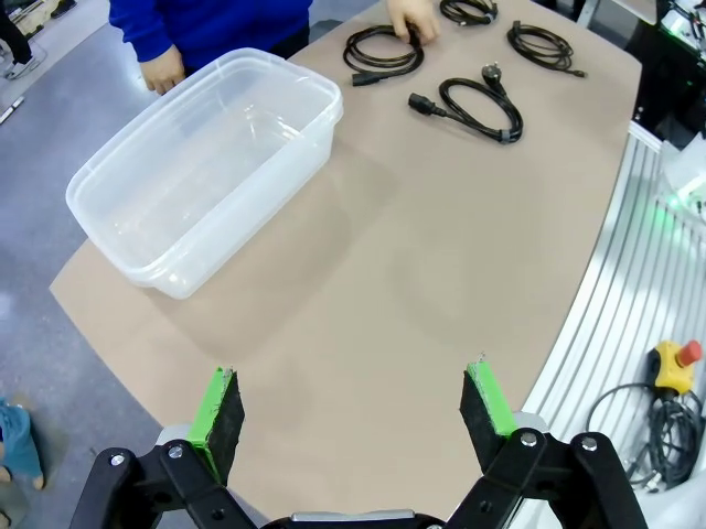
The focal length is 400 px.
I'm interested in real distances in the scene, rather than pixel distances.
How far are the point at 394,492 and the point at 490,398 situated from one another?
12.65 inches

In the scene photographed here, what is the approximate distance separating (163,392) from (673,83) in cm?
219.8

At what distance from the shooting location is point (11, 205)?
1.66 metres

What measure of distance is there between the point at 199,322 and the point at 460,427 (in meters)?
0.32

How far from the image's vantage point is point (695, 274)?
0.64m

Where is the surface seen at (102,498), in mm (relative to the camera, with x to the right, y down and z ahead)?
(-61, 55, 72)

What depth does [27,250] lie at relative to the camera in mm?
1532

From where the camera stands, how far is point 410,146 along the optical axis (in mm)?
565

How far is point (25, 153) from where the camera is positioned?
182.7cm

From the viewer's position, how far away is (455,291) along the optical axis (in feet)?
1.54

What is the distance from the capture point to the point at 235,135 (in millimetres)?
557

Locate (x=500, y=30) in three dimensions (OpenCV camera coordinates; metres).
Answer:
(0.325, -0.529, 0.721)

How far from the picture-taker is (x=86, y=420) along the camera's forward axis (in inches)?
47.59

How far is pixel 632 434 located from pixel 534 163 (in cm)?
48.8

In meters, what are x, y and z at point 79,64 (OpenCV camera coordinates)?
(-2.023, -1.546, 2.189)

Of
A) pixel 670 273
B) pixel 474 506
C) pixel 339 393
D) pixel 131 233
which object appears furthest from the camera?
pixel 670 273

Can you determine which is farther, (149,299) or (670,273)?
(670,273)

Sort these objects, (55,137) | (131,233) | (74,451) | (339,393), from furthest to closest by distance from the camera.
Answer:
(55,137)
(74,451)
(131,233)
(339,393)

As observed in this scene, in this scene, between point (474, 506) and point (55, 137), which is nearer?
point (474, 506)

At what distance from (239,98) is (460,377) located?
49.5 cm

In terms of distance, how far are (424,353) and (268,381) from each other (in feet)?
0.58

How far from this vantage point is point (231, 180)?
0.52m

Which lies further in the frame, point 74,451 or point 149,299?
point 74,451
